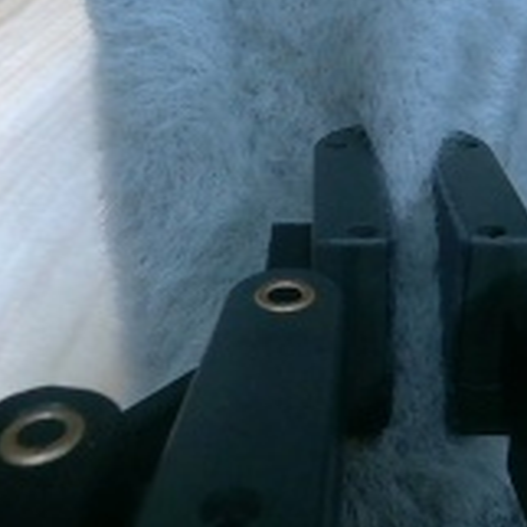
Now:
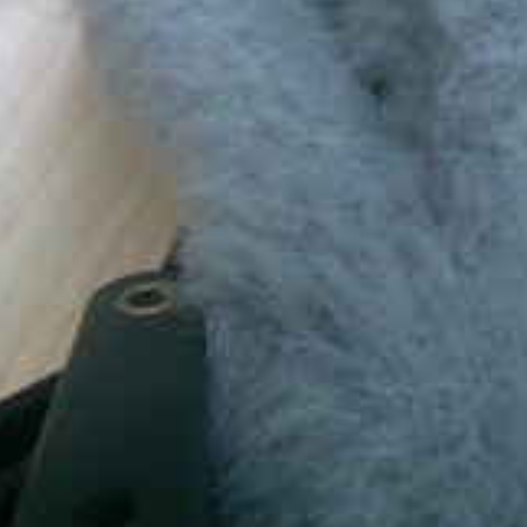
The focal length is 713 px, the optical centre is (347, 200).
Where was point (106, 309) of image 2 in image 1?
on the gripper
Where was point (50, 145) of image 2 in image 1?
hidden
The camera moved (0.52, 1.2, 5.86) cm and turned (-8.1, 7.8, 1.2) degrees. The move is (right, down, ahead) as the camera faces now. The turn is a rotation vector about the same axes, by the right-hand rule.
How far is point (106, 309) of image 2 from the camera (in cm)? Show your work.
In image 1: it moves with the camera, so can't triangulate
Estimated depth ≈ 7.6 cm
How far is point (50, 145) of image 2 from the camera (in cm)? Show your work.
In image 1: hidden, so can't triangulate
Estimated depth ≈ 14.1 cm
